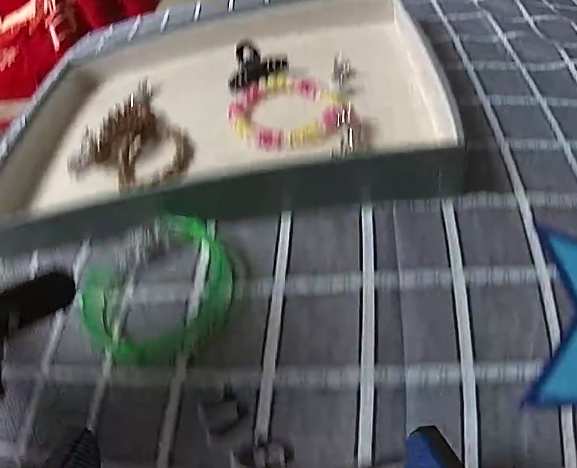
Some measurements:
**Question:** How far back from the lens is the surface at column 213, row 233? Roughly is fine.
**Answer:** The camera is 9 in from the surface at column 213, row 233.

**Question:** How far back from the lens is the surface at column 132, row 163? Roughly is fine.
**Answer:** The camera is 11 in from the surface at column 132, row 163.

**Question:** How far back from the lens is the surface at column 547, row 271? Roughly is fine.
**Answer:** The camera is 7 in from the surface at column 547, row 271.

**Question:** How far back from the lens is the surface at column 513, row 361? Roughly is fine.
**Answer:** The camera is 6 in from the surface at column 513, row 361.

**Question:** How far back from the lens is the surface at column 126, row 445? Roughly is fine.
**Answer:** The camera is 7 in from the surface at column 126, row 445.

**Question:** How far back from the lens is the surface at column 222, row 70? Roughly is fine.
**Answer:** The camera is 13 in from the surface at column 222, row 70.

